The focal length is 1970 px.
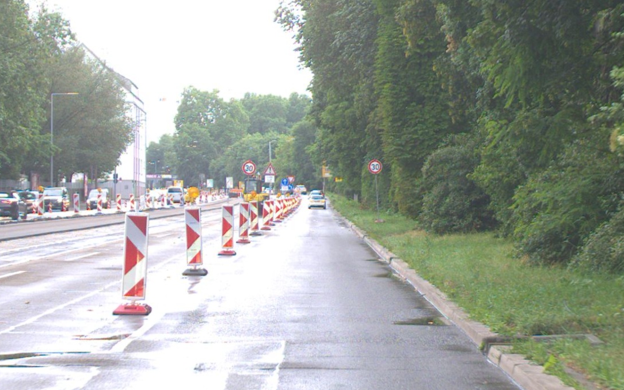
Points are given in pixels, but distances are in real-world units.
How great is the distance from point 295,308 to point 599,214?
24.2ft

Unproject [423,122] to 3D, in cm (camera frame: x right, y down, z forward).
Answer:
(359, -231, 6351)

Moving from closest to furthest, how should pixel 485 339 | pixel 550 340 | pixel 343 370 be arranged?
1. pixel 343 370
2. pixel 550 340
3. pixel 485 339

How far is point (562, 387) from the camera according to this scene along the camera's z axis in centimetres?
1454

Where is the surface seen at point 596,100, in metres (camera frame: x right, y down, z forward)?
(5.32, -1.76, 36.91)

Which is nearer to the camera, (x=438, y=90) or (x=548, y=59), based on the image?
(x=548, y=59)

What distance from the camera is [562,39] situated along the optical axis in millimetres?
30365

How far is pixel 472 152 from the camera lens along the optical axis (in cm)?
5754

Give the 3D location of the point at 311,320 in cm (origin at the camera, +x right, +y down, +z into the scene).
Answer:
(0, 146, 2305)

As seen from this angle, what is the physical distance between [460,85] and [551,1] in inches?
1255

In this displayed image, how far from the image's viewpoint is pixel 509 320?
67.1ft

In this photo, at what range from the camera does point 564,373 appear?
50.3ft

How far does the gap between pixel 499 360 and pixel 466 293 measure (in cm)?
851

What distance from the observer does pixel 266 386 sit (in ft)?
51.2

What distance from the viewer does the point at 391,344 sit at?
20289 millimetres

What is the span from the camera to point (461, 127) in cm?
6270

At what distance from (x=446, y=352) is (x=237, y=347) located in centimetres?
214

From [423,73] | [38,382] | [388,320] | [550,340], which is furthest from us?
[423,73]

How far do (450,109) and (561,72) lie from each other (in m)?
31.6

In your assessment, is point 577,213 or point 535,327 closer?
point 535,327

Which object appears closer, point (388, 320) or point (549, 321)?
point (549, 321)

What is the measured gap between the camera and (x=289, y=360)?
18089 mm

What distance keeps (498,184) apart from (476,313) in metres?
34.5
